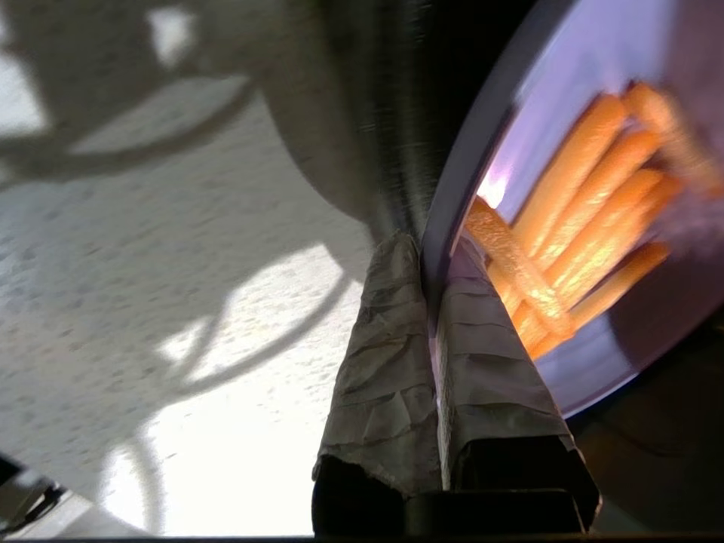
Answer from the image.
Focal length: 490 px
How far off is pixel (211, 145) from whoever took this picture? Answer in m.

About 0.161 metres from the camera.

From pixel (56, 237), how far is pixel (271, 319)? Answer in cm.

~8.7 centimetres

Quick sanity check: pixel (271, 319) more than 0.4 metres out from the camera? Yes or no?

no

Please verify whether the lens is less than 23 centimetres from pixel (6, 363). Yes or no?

yes

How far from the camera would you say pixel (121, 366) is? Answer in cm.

17.5 centimetres.

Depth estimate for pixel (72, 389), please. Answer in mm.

168 millimetres, roughly.

